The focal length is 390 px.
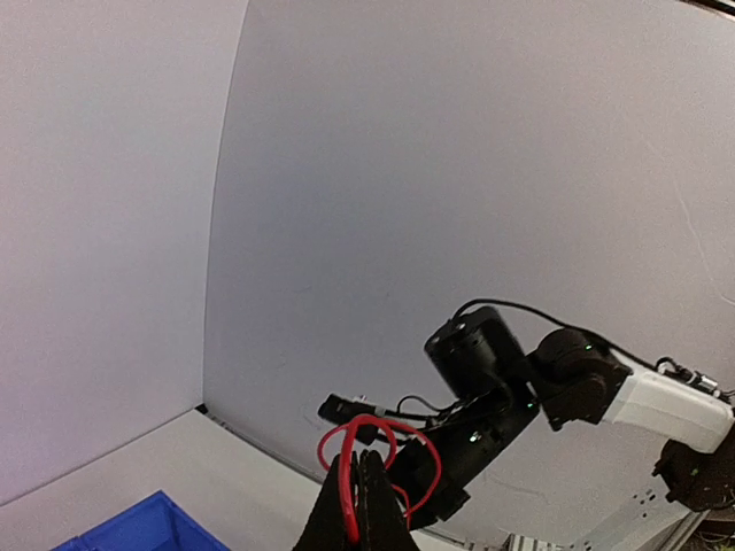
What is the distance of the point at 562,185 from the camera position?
1.593 ft

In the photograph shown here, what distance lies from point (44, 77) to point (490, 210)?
2.199 ft

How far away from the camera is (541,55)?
462 millimetres

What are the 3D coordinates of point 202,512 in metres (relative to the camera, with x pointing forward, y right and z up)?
(0.561, -0.271, -0.429)

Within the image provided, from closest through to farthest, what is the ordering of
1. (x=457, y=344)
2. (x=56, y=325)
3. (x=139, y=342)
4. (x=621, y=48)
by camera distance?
(x=457, y=344) < (x=621, y=48) < (x=56, y=325) < (x=139, y=342)

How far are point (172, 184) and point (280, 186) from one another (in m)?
0.204

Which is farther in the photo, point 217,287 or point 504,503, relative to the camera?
point 217,287

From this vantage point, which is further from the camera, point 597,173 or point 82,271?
point 82,271

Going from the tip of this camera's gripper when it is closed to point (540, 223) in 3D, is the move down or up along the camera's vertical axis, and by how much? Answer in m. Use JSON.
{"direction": "up", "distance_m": 0.117}

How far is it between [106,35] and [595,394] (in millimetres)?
745

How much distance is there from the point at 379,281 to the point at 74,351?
1.759 ft

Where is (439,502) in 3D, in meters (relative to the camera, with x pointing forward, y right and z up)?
(0.255, 0.063, -0.176)

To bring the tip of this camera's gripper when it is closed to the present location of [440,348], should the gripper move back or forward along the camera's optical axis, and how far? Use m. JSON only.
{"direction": "forward", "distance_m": 0.206}

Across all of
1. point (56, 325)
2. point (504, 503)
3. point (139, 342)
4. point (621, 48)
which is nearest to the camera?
point (621, 48)

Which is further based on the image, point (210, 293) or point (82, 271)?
point (210, 293)

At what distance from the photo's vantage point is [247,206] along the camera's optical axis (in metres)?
0.724

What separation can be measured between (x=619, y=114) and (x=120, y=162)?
2.490 feet

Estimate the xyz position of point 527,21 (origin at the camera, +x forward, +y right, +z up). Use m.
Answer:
(0.459, 0.253, 0.366)

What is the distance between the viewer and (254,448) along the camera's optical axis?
765 mm

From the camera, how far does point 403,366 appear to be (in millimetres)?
629

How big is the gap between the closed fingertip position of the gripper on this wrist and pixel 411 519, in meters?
0.227

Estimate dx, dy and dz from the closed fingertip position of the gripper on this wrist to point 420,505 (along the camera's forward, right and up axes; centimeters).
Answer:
(16.9, 5.0, -13.0)

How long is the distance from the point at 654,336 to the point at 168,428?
3.075ft

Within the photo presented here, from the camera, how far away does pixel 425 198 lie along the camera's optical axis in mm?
575

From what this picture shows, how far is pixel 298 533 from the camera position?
1.864 feet

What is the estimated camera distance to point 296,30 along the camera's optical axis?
627 mm

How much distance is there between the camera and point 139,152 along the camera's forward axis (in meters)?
0.567
